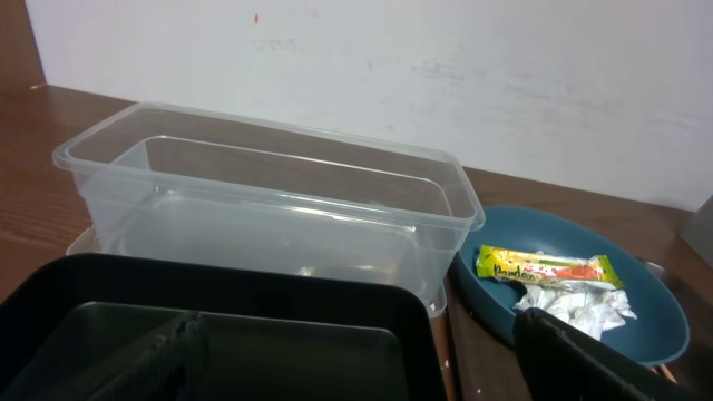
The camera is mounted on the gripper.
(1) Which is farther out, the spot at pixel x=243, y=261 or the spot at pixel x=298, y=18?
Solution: The spot at pixel x=298, y=18
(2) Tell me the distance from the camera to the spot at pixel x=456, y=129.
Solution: 0.593 meters
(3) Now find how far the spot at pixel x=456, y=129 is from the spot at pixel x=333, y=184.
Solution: 0.295 meters
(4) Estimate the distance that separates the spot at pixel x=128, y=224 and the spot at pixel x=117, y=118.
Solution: 0.100 meters
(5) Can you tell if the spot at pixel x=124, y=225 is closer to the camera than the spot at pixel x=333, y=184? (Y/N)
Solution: Y
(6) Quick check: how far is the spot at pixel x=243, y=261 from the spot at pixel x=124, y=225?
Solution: 0.096 meters
